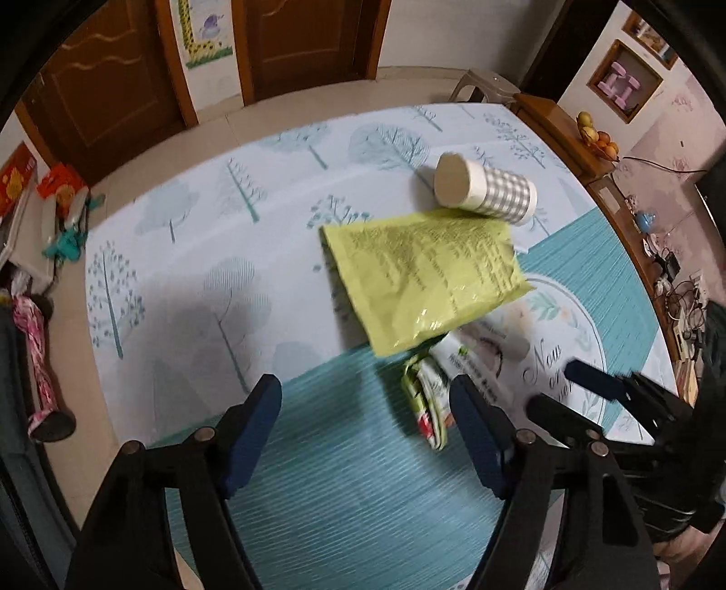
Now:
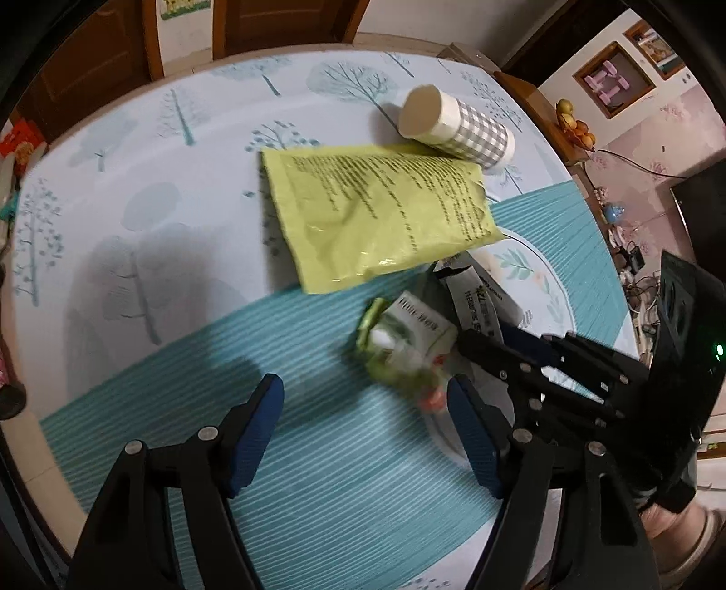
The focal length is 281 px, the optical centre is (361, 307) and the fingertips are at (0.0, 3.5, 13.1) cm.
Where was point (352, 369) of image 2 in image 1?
[406, 411]
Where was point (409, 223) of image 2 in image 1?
[451, 289]
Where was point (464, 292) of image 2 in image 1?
[498, 340]
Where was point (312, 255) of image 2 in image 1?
[377, 324]
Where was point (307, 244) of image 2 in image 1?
[371, 315]
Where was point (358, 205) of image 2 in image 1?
[409, 278]
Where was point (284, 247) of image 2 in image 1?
[353, 315]
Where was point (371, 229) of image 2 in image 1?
[421, 298]
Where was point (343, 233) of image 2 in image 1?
[399, 303]
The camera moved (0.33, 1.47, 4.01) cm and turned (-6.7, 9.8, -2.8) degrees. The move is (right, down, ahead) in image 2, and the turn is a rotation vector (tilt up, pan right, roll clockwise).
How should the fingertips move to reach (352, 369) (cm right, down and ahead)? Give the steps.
Match in image 1: (406, 411)
Lens distortion: small
Without the rotation = (406, 411) rotated by (6.7, -9.8, 2.8) degrees = (353, 375)
Shift in y = 375 - 369 = 6 px, too small to triangulate
Estimated depth ≈ 15.2 cm
Right of the camera = (x - centre x) · depth / focal length = (352 - 361) · 15.2 / 281 = -0.5 cm
Down from the camera = (y - centre y) · depth / focal length = (369 - 307) · 15.2 / 281 = 3.4 cm
Offset = (right, down, depth) - fingertips = (-0.5, 3.4, 15.2) - (0.0, 3.5, 13.1) = (-0.5, -0.1, 2.1) cm
If I closed now, would that point be between the fingertips? no
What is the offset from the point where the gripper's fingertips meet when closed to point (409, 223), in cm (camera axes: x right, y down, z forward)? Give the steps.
Match in image 1: (451, 289)
Lens distortion: too large to triangulate
Estimated depth ≈ 14.9 cm
Right of the camera ≈ 2.7 cm
Down from the camera ≈ -4.7 cm
Offset = (right, down, depth) - fingertips = (2.7, -4.7, 14.9) - (0.0, 3.5, 13.1) = (2.7, -8.2, 1.8) cm
If I closed now, would that point be between the fingertips? no
